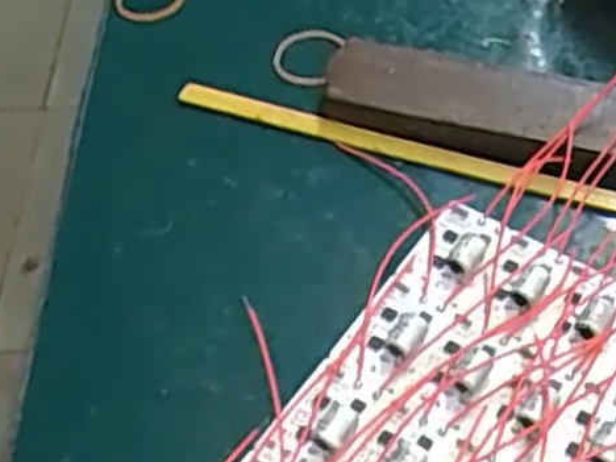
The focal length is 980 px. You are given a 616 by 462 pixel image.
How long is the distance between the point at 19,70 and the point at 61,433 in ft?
4.467

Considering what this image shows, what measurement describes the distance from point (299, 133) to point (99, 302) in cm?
10.4

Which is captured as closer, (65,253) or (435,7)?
(65,253)

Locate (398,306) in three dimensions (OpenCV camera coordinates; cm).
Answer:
(3.2, 2.6, 34.5)

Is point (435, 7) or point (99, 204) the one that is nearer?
point (99, 204)

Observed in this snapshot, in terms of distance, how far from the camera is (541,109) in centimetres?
38.0

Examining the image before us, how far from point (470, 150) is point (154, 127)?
0.417 ft

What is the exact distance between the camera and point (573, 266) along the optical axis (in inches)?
13.66

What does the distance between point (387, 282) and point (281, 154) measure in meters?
0.079

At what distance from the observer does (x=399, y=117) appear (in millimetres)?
391

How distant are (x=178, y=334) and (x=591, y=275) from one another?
0.146m

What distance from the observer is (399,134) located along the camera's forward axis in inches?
15.57

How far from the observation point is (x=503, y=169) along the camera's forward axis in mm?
378

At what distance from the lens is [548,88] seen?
386 mm

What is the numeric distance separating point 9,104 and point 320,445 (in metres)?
1.324

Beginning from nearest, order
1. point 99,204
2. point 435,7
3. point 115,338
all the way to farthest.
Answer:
point 115,338 < point 99,204 < point 435,7

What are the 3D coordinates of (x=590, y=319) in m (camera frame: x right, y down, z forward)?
(0.095, 0.030, 0.321)

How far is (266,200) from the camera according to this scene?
1.269 feet

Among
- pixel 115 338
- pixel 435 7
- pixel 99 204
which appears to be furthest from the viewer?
pixel 435 7

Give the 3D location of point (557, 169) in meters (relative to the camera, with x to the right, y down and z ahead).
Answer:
(0.096, -0.025, 0.371)

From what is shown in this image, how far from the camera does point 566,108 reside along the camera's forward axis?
37.7cm

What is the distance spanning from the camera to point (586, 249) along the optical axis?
353 millimetres

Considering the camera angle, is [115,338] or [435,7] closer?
[115,338]
